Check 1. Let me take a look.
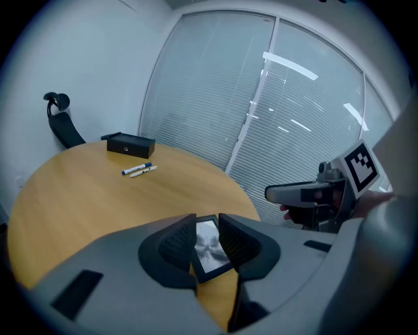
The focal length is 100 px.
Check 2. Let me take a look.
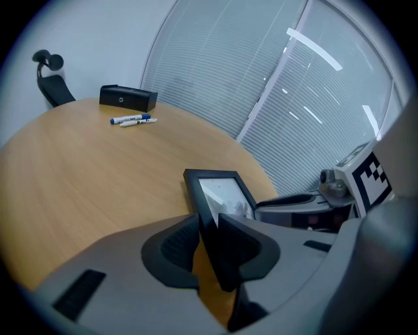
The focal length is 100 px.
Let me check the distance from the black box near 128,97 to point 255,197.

578 mm.

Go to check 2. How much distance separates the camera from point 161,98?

725 mm.

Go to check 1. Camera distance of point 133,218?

193 mm.

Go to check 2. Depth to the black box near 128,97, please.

285 mm.

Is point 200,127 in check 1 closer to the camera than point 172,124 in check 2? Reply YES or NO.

NO.

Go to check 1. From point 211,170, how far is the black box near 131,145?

486 mm.

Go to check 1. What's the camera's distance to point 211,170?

640 mm.

